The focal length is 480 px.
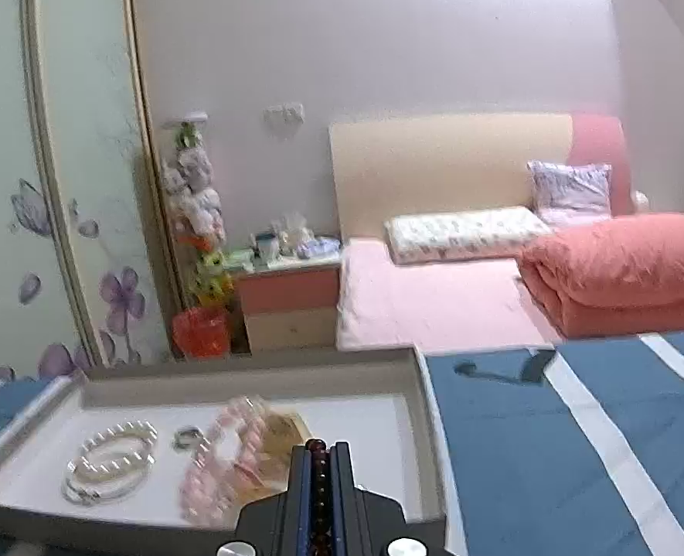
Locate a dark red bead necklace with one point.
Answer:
[318,511]

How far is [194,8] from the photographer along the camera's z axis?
2.05 meters

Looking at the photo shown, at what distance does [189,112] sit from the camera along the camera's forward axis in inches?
86.35

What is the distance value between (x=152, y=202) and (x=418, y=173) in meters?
1.29

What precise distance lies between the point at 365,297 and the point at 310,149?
98.7cm

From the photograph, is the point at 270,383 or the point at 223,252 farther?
the point at 223,252

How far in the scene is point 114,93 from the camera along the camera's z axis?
1.89m

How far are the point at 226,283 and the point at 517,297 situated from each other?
1.31 meters

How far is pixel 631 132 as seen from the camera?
6.909 ft

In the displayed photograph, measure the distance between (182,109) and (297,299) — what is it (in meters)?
1.13

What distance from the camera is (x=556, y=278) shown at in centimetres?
123.9

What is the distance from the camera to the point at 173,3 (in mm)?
2035

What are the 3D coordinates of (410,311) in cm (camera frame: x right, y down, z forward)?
(20.2, 9.7, 140.9)

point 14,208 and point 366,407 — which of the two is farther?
point 14,208

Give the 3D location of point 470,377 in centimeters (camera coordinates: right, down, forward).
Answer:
(11.2, 8.4, 39.8)

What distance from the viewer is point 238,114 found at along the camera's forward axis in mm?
2193

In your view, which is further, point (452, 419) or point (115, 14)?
point (115, 14)

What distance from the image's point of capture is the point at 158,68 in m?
2.13
